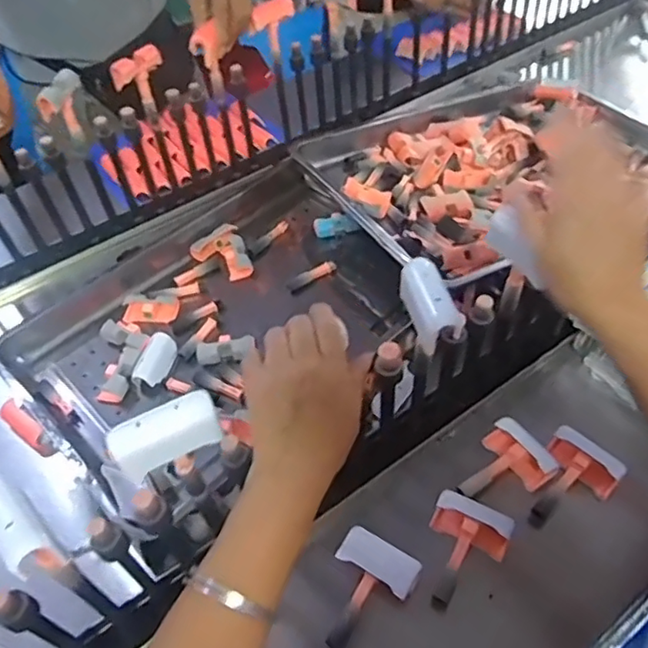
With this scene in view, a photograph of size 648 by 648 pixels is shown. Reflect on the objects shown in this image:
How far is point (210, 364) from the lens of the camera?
0.778 metres

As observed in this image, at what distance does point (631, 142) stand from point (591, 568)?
0.719 meters

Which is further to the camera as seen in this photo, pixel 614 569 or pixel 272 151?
pixel 272 151

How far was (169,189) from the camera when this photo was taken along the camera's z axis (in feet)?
3.286

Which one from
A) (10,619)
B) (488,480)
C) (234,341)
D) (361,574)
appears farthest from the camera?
(234,341)

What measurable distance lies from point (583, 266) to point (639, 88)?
140.2 cm

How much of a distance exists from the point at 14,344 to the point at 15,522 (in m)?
0.494

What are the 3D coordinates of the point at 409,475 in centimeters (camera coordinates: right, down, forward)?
(9.6, 17.0, 65.7)

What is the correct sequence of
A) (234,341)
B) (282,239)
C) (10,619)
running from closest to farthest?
(10,619) < (234,341) < (282,239)

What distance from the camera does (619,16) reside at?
53.84 inches

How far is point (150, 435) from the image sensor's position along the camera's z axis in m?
0.407

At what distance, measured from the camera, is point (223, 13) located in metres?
0.831

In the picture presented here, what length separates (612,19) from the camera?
1377mm

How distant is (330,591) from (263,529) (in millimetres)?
227

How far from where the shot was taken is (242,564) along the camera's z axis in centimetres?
35.6

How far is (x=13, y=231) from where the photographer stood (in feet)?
2.914

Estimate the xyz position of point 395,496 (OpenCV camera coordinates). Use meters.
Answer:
(0.078, 0.187, 0.635)

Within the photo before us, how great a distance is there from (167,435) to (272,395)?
79 millimetres

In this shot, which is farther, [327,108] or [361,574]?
[327,108]

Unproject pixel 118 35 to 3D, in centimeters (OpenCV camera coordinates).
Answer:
(-39.9, -56.3, 113.8)

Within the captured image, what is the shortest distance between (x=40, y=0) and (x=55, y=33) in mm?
58

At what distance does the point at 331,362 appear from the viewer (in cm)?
42.3

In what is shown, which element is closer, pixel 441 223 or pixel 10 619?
pixel 10 619
